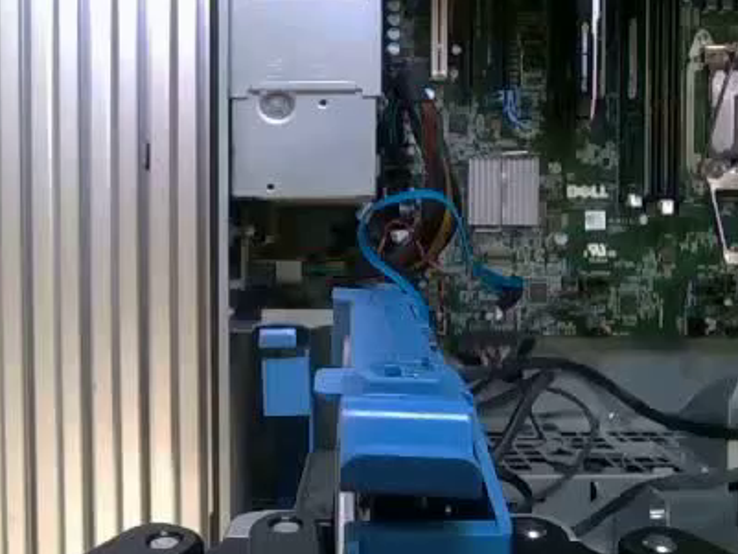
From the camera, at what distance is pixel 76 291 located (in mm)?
471

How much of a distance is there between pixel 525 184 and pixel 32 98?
32.4cm

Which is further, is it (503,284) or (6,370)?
(6,370)

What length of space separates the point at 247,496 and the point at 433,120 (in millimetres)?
221

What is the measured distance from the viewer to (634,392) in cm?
48.8

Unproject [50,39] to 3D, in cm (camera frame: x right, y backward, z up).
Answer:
(-20.9, -46.1, 15.6)

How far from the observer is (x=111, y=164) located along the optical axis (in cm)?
47.1

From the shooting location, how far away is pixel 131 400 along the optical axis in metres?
0.479

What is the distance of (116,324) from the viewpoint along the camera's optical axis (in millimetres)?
477

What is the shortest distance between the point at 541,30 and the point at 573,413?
0.805 ft

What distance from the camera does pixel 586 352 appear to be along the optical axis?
0.485 meters

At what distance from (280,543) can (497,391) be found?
0.383m

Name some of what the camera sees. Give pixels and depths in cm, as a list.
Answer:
- blue carrier (407,543): 10.1 cm
- cage (619,450): 43.9 cm

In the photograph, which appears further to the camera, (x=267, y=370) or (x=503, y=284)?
(x=503, y=284)

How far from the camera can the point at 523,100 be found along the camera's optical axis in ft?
1.502

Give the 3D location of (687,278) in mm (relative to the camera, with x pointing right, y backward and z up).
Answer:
(202, -475, -1)

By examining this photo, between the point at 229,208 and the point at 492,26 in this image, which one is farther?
the point at 492,26

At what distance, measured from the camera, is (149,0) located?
0.466 meters
